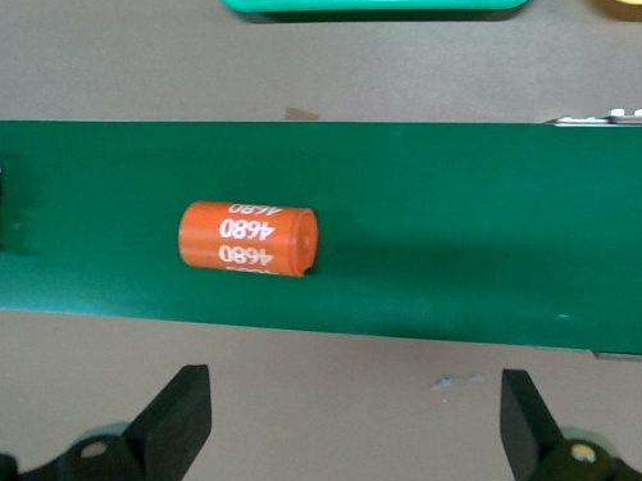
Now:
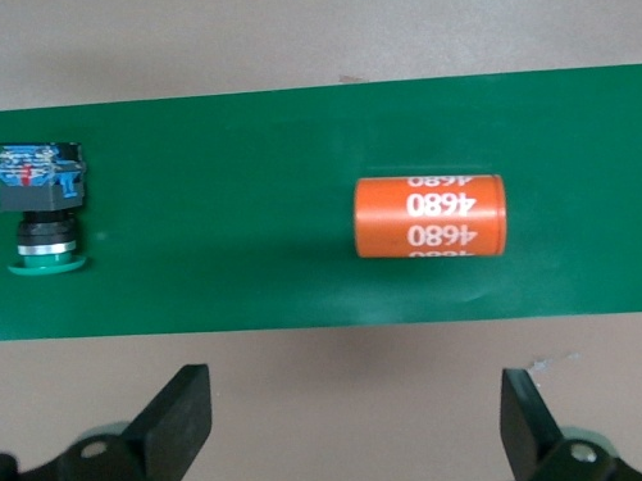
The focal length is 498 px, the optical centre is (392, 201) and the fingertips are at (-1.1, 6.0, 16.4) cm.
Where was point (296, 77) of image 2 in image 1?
[250, 106]
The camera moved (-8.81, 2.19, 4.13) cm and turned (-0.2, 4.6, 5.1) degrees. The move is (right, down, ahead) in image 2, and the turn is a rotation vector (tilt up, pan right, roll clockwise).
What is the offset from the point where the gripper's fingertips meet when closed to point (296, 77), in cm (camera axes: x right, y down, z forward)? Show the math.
Match in image 1: (250, 106)
Lens distortion: small
With the camera's turn undone = (250, 106) rotated by (0.2, -4.6, -5.1) degrees = (197, 117)
Shift in x = 197 - 296 = -99 px
Pixels from centre = 197 - 392 = -195 px
Depth = (focal length * move right - pixels from centre * move ahead) / shift = (498 * (-8.81) - (-195) * 4.13) / (-99) = (-4387.38 - (-805.35)) / (-99) = -3582.03 / (-99) = 36.2 cm
Right of the camera = (x - centre x) * depth / focal length = (296 - 392) * 36.2 / 498 = -7.0 cm
Down from the camera = (y - centre y) * depth / focal length = (77 - 201) * 36.2 / 498 = -9.0 cm
Offset = (right, down, depth) - fingertips = (-7.0, -9.0, 36.2) - (-1.1, 6.0, 16.4) = (-5.9, -15.0, 19.8) cm
Would closing now pinch that exact spot? no
